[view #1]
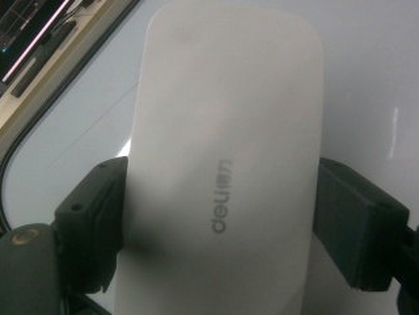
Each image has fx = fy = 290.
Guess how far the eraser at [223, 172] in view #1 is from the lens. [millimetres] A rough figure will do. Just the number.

90

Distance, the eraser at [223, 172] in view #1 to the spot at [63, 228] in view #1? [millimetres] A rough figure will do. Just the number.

48

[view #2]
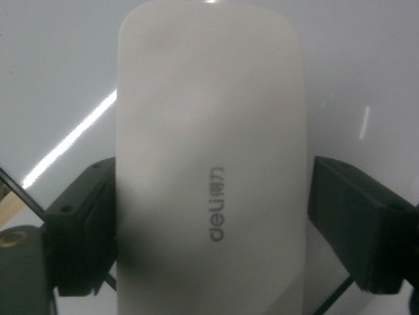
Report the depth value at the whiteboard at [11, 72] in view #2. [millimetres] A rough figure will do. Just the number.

104

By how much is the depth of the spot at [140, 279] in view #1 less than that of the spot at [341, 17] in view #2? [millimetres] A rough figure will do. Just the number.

38

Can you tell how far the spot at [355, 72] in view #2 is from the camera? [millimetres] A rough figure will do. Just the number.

125

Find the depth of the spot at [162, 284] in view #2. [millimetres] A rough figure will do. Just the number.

84

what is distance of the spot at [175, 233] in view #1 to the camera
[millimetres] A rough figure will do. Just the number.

87

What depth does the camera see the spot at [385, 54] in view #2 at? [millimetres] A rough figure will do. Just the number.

127

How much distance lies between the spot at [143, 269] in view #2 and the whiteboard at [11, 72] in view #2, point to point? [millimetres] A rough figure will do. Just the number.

89

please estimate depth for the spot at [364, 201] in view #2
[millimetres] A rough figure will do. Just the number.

72

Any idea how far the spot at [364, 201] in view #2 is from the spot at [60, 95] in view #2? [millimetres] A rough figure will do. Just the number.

108

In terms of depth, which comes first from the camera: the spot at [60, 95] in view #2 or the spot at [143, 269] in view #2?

spot at [143, 269] in view #2

